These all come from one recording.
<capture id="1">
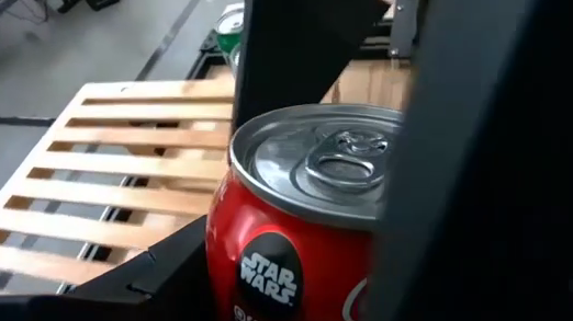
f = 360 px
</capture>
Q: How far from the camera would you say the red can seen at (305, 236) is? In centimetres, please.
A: 6.1
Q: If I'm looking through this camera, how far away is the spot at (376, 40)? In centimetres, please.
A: 53.1
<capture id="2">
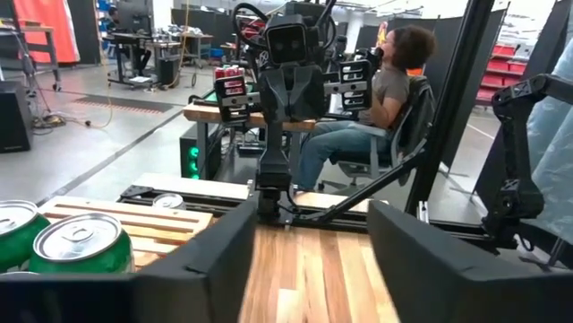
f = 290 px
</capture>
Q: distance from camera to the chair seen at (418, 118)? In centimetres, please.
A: 196.2
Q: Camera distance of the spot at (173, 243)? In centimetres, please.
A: 40.2
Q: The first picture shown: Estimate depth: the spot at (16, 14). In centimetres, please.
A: 329.2
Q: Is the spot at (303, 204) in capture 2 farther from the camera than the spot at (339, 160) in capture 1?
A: Yes
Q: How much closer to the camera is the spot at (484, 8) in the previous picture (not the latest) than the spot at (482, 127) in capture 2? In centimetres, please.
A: 463.1
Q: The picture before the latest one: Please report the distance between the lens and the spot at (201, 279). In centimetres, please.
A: 8.0
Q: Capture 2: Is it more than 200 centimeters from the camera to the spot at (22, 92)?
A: Yes
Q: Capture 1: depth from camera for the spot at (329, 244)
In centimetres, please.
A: 6.0
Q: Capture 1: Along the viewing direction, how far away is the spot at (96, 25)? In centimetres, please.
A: 295.4
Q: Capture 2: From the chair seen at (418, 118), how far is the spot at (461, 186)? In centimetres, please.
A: 145.7
